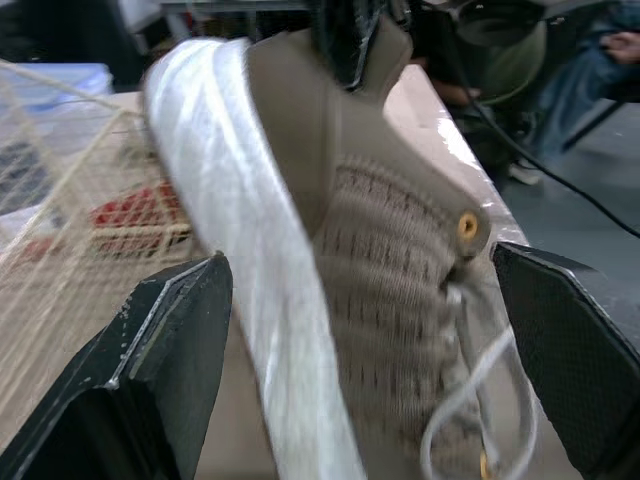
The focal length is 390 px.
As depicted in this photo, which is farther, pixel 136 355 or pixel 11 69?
pixel 11 69

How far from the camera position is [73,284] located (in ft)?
1.11

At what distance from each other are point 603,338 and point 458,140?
45.0 centimetres

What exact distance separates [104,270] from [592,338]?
1.234 feet

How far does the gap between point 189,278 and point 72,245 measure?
0.35 metres

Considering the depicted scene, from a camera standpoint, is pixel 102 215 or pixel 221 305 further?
pixel 102 215

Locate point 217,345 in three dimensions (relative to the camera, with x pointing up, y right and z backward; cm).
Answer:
(-2.5, -2.4, -8.7)

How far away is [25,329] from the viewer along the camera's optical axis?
0.989ft

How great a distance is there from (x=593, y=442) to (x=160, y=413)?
0.233 ft

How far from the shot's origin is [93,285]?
33.8 cm

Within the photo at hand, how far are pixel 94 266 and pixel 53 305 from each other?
4.8 cm

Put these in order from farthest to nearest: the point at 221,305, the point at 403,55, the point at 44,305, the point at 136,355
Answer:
the point at 44,305 → the point at 403,55 → the point at 221,305 → the point at 136,355

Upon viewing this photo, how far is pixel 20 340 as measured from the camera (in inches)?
11.58

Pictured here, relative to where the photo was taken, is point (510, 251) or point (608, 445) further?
point (510, 251)

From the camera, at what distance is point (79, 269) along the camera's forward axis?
351mm

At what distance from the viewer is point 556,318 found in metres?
0.07

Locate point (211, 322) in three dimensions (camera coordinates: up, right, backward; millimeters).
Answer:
(-19, -24, -84)

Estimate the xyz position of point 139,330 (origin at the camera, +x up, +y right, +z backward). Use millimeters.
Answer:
(-15, -29, -62)

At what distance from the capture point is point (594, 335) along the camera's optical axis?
0.208ft

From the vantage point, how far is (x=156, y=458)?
61mm

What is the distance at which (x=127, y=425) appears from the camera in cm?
5.7

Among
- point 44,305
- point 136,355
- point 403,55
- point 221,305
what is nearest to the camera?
point 136,355
